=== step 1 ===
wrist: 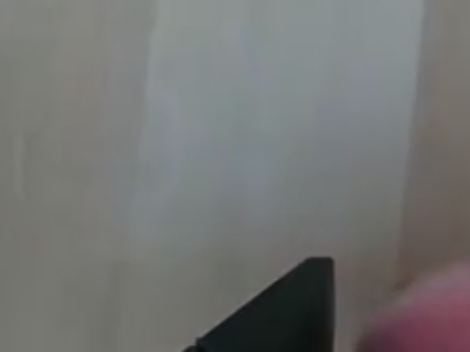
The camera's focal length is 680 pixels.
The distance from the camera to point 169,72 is 126 millimeters.
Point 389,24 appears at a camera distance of 117 millimeters.
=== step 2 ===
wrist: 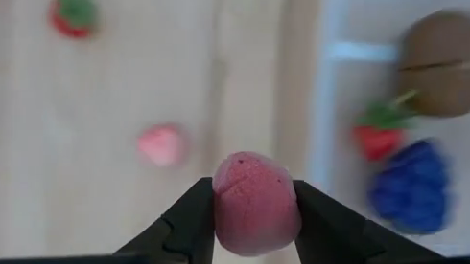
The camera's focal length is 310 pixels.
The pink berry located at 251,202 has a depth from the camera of 88 millimeters.
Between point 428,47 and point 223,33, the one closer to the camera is point 428,47.
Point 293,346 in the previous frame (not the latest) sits 77 millimeters from the camera.
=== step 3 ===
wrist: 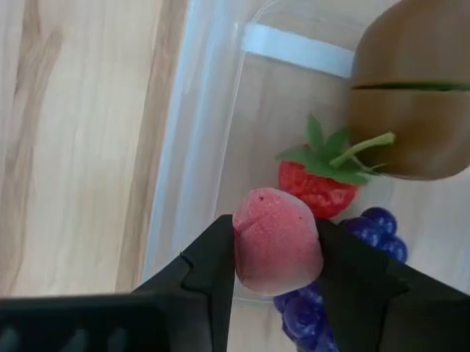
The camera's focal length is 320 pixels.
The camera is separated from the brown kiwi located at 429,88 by 103 millimeters.
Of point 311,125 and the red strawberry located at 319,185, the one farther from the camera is point 311,125.
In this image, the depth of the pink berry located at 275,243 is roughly 87 millimeters.
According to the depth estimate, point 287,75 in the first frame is 121 millimeters from the camera.
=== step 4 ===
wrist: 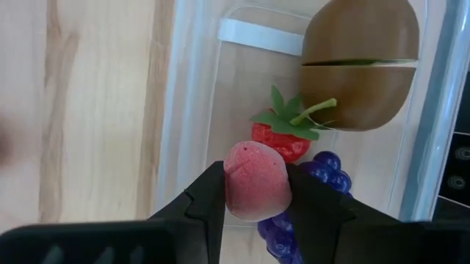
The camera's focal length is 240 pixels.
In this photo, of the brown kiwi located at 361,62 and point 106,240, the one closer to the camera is point 106,240.
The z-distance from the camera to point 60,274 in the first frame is 129 millimeters.
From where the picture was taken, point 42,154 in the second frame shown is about 219 millimeters away.
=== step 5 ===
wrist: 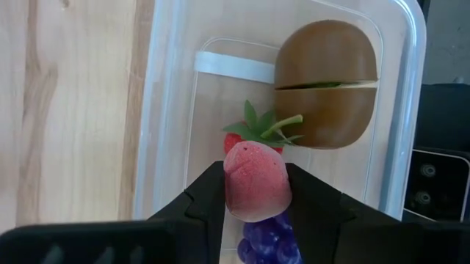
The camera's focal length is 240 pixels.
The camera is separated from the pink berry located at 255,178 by 89 millimeters.
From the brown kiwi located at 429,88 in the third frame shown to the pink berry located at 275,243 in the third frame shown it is 74 millimeters.
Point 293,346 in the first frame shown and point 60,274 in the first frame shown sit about 64 millimeters from each other.
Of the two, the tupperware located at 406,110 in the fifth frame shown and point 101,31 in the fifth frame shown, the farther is the tupperware located at 406,110 in the fifth frame shown.
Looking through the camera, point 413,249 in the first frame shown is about 116 millimeters away.
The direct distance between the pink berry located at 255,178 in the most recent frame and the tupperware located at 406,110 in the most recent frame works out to 152 millimeters.
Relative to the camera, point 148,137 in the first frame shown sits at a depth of 126 millimeters.
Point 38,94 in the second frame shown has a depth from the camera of 219 millimeters.
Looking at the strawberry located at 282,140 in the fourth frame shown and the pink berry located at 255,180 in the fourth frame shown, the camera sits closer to the pink berry.
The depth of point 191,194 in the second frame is 92 millimeters.
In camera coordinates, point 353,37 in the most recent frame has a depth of 111 millimeters.
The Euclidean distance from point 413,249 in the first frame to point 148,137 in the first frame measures 51 millimeters.
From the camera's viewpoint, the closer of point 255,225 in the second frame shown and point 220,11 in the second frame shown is point 255,225 in the second frame shown.
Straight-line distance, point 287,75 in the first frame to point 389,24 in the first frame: 20 millimeters.
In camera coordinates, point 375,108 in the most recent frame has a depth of 171 millimeters.
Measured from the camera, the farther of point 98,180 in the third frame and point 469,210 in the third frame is point 469,210 in the third frame.
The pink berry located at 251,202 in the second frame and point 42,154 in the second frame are 194 millimeters apart.
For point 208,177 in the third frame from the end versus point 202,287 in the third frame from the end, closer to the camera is point 202,287 in the third frame from the end.
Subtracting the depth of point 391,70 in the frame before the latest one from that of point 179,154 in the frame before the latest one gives 30 millimeters.
